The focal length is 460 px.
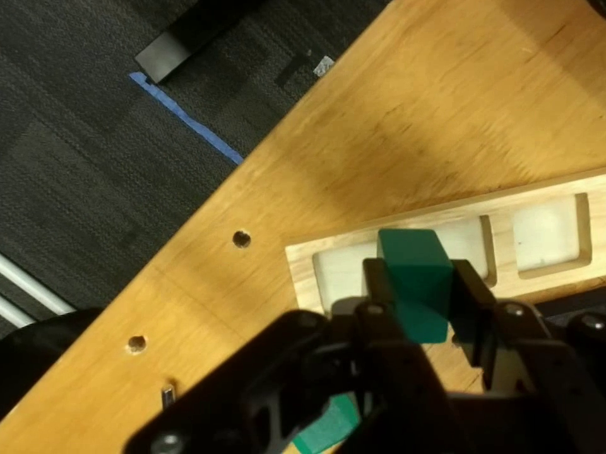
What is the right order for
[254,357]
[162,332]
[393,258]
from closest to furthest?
[254,357] < [393,258] < [162,332]

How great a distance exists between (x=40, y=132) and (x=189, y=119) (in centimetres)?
33.5

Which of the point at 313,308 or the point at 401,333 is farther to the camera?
the point at 313,308

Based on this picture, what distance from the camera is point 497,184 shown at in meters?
0.23

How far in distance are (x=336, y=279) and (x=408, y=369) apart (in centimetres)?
14.4

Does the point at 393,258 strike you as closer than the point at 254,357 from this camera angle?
No

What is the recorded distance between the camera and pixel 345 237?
0.741 feet

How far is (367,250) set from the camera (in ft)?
0.76

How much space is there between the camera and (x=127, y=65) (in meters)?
1.06

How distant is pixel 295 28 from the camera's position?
1.03 meters

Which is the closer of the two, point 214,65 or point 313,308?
point 313,308

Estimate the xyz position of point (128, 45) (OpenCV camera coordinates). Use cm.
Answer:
(-38.0, -39.8, 104.7)

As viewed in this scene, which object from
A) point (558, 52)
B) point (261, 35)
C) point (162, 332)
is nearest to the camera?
point (558, 52)

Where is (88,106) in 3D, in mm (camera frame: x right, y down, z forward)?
(-479, -272, 1080)

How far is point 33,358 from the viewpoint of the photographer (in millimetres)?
1043

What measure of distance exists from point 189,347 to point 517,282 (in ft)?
0.58

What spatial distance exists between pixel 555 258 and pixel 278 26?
93.8 centimetres

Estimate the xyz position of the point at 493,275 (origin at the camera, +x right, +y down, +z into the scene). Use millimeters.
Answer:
(99, 25, 234)

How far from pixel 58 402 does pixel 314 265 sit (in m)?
0.16

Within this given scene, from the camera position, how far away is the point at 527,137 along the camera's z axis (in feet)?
0.74

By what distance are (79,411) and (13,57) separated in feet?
3.47

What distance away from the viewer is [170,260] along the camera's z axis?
0.24m

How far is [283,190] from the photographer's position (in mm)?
231
